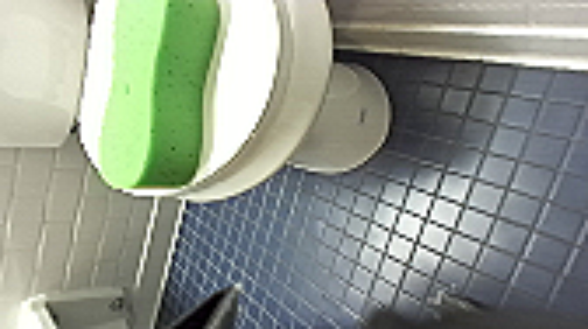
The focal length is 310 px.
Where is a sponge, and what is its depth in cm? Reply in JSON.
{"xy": [166, 29], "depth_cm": 28.9}
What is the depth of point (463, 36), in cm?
51.0
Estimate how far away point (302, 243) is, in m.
0.798
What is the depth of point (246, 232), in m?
0.932
